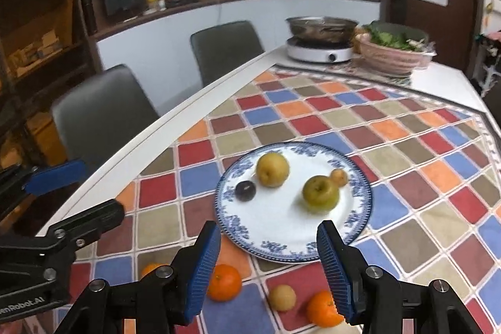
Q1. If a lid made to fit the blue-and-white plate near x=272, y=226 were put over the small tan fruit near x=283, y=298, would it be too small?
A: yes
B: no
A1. B

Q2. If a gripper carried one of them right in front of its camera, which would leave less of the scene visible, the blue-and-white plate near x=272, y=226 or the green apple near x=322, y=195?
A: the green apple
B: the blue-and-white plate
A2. B

